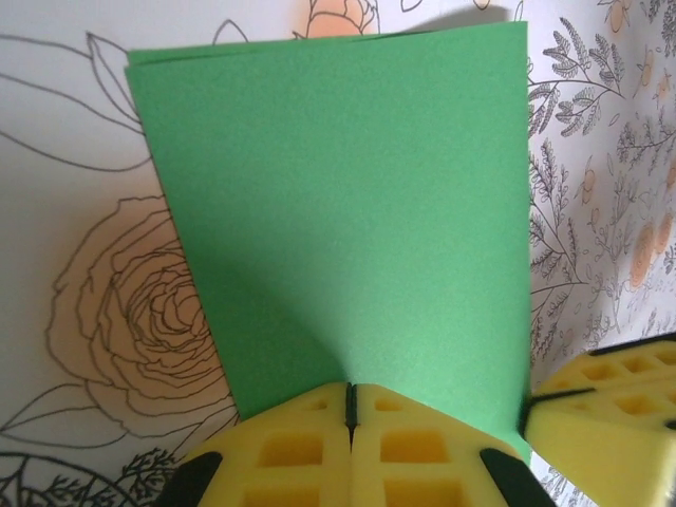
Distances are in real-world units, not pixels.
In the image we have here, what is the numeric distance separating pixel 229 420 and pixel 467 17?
0.103 m

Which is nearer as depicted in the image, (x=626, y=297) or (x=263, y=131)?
(x=263, y=131)

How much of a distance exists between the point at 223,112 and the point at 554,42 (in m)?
0.113

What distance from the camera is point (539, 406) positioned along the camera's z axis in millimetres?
132

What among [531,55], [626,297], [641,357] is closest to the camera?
[531,55]

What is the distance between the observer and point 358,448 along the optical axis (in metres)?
0.065

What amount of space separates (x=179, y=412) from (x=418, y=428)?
0.135 ft

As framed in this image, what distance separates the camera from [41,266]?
5.3cm

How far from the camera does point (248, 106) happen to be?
66mm

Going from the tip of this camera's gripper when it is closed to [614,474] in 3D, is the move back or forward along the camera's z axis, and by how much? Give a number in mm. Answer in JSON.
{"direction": "forward", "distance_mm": 21}

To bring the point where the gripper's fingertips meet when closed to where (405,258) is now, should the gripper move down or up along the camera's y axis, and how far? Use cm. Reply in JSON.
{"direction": "up", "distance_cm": 3.3}

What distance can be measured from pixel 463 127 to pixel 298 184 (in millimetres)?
49

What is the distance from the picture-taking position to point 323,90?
0.245 ft

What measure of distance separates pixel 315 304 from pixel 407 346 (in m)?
0.033

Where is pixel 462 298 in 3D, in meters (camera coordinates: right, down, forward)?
(0.034, 0.012, 0.115)

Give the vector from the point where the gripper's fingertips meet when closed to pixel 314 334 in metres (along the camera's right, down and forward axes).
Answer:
(-0.007, -0.018, -0.009)

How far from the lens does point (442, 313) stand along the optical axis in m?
0.111

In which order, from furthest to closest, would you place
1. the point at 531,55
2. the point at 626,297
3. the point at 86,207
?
the point at 626,297
the point at 531,55
the point at 86,207

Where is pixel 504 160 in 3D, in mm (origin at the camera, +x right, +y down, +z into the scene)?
(46, -26, 115)

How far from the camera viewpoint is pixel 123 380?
0.062m

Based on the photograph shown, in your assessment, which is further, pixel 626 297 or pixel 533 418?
pixel 626 297

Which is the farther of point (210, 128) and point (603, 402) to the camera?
point (603, 402)

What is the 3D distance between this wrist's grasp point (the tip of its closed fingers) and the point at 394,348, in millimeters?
17

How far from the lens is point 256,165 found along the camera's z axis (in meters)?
0.069

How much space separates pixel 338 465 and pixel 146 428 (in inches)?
1.25

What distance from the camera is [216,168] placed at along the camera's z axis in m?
0.065

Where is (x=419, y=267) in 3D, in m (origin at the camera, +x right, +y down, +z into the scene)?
(0.019, 0.003, 0.101)
